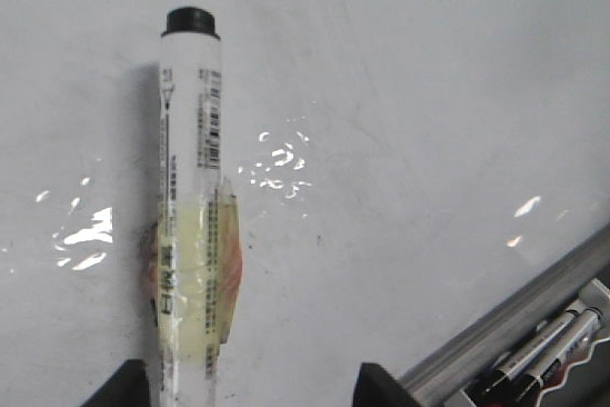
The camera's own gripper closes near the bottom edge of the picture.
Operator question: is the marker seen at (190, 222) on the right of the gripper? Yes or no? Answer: no
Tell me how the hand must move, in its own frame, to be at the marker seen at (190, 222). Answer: 0.6 inches to the left, 1.1 inches up, 1.4 inches forward
